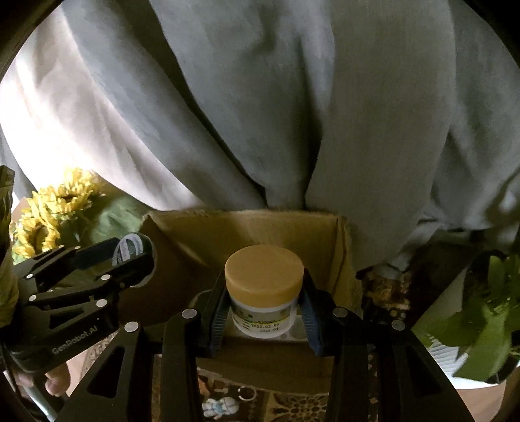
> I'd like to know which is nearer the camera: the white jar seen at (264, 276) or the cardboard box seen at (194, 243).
Looks like the white jar.
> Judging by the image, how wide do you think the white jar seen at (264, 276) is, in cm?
Probably around 3.5 centimeters.
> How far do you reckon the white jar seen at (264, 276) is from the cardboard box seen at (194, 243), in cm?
roughly 19.4 centimeters
